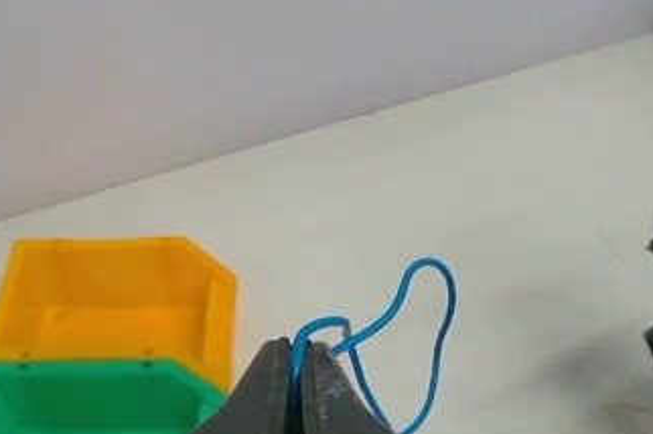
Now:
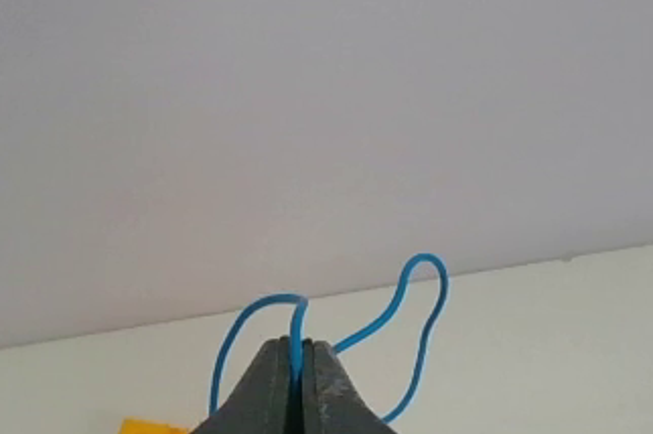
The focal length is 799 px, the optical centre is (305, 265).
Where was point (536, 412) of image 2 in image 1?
[359, 212]
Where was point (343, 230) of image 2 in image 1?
[173, 91]
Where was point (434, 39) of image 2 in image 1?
out of view
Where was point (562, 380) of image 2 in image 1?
[377, 189]
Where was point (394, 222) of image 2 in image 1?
[213, 80]
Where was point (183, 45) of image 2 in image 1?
out of view
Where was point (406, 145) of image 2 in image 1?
out of view
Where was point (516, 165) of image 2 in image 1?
[294, 15]
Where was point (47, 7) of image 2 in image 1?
out of view
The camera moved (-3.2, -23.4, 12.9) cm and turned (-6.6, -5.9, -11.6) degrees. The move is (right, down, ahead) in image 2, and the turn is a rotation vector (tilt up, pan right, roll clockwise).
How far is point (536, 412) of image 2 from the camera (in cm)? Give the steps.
Same point in image 1: (359, 212)
Lens distortion: small
Corrected for the turn = (359, 212) rotated by (6.6, 5.9, 11.6) degrees = (463, 138)
Disparity in y = 138 - 412 = -274 px
Pixels from centre = 138 - 265 = -127 px
Depth = (focal length * move down - pixels from centre * move ahead) / disparity = (799 * (-23.4) - (-127) * 12.9) / (-274) = (-18696.6 - (-1638.3)) / (-274) = -17058.3 / (-274) = 62.3 cm
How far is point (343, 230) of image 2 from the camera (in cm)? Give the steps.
Same point in image 1: (173, 91)
Lens distortion: small
Corrected for the turn = (173, 91) rotated by (6.6, 5.9, 11.6) degrees = (301, -21)
Disparity in y = -21 - 230 = -251 px
Pixels from centre = -21 - 265 = -286 px
Depth = (focal length * move down - pixels from centre * move ahead) / disparity = (799 * (-23.4) - (-286) * 12.9) / (-251) = (-18696.6 - (-3689.4)) / (-251) = -15007.2 / (-251) = 59.8 cm
